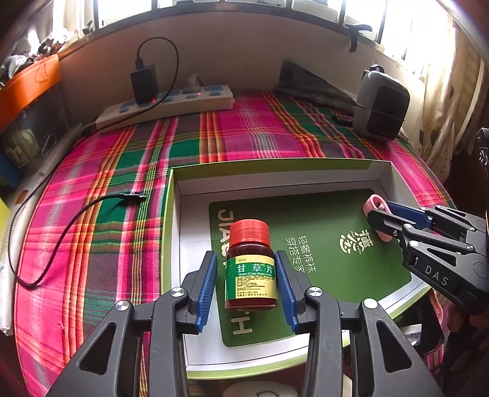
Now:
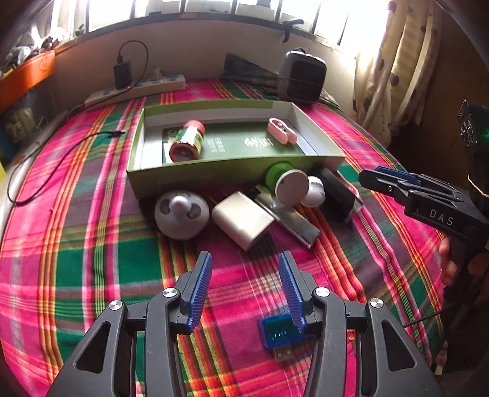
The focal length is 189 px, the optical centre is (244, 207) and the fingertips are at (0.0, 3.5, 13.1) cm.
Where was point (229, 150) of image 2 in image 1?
[321, 264]
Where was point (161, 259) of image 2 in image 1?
out of view
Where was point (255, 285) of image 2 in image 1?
out of view
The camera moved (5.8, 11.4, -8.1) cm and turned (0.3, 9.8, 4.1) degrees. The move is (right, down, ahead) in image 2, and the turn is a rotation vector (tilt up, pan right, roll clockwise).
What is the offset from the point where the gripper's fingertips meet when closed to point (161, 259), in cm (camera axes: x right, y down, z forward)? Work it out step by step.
Same point in image 1: out of view, so can't triangulate
Depth by eye ~ 13.3 cm
Right of the camera ~ -6.4 cm
Down from the camera ~ 4.1 cm
From the fingertips = (right, down, depth) - fingertips = (-6.4, 4.1, 13.3) - (0.0, 3.5, 13.1) = (-6.4, 0.6, 0.2) cm
Between the fingers? no
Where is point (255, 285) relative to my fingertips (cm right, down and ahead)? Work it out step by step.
Same point in image 1: out of view, so can't triangulate
Depth by eye ~ 13.3 cm
Right of the camera ~ 0.9 cm
Down from the camera ~ 5.8 cm
From the fingertips = (right, down, depth) - fingertips = (0.9, 5.8, 13.3) - (0.0, 3.5, 13.1) = (0.9, 2.3, 0.2) cm
Between the fingers? no
